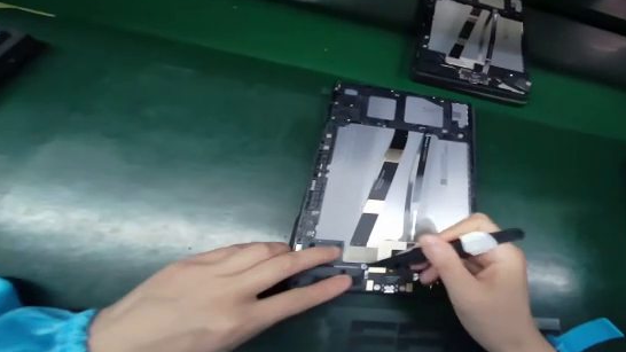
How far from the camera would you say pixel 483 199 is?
1.134 feet

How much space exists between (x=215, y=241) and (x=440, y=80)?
303mm

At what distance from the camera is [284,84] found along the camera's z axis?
393mm

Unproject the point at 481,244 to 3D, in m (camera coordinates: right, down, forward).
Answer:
(0.117, 0.063, 0.247)

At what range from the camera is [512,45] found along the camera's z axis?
0.41 m

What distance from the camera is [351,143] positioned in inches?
13.39

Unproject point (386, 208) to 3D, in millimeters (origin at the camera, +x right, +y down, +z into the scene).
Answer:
(65, 37, 321)

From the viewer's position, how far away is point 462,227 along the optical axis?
0.839 ft

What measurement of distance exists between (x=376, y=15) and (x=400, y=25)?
3.5 centimetres

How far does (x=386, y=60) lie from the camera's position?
41.1cm

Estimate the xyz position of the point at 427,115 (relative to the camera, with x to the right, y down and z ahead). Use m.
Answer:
(0.117, -0.081, 0.353)

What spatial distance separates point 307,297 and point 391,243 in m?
0.08

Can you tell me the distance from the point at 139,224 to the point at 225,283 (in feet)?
0.38

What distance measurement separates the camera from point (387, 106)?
1.165ft

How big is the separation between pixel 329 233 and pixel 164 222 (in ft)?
0.42

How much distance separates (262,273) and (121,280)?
11.8 cm

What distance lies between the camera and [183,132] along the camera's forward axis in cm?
36.2

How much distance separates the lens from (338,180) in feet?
1.07
